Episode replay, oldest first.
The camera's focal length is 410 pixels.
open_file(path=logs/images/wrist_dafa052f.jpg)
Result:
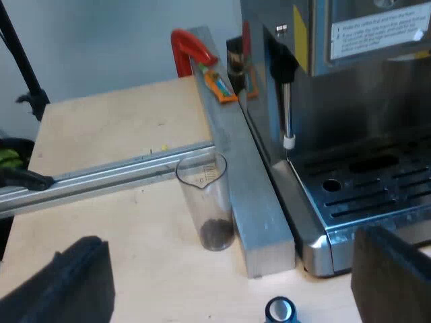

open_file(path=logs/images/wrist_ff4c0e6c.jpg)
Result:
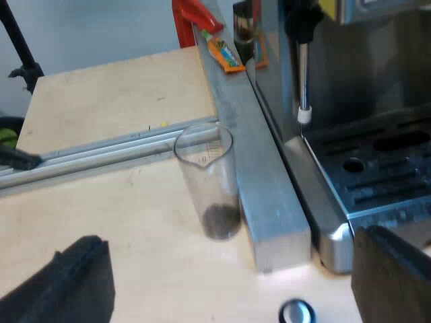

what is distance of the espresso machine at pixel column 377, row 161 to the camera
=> 37.6 cm
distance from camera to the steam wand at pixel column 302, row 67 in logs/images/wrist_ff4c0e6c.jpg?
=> 35.7 cm
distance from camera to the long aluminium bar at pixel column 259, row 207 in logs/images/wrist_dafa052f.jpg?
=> 43.1 cm
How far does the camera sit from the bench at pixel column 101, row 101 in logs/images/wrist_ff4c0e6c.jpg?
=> 61.6 cm
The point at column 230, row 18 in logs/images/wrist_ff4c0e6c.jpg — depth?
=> 66.1 cm
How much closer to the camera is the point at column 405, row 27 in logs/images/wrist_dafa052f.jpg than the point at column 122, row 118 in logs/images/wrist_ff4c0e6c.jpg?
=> 30.5 cm
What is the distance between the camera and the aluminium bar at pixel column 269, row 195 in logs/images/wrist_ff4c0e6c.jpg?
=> 37.3 cm
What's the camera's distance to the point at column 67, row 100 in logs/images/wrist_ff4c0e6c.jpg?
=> 62.9 cm
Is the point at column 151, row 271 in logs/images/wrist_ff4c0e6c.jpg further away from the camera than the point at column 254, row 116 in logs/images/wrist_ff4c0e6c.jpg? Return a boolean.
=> false
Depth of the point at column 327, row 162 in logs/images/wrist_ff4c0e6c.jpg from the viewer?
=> 38.5 cm
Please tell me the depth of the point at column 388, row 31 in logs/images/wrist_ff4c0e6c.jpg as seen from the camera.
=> 35.9 cm
